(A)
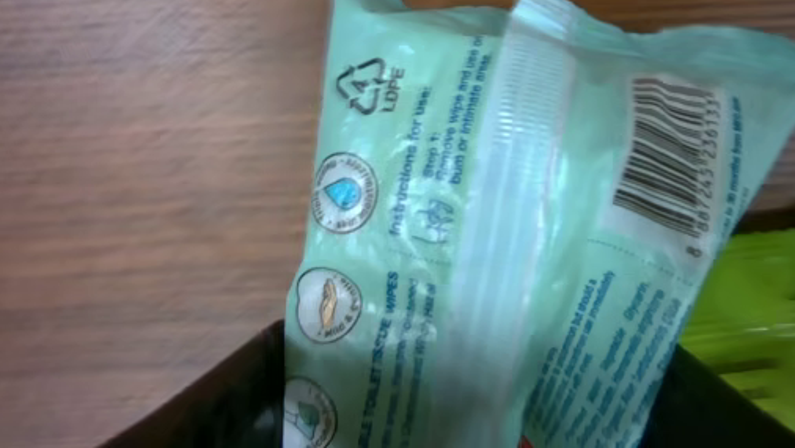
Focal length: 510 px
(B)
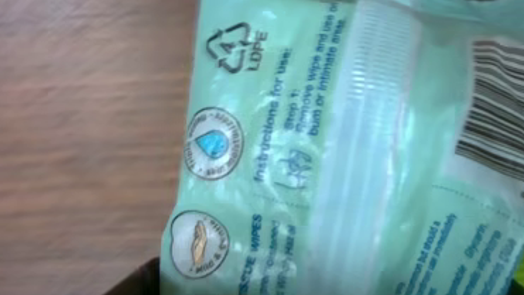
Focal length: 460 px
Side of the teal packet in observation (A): right.
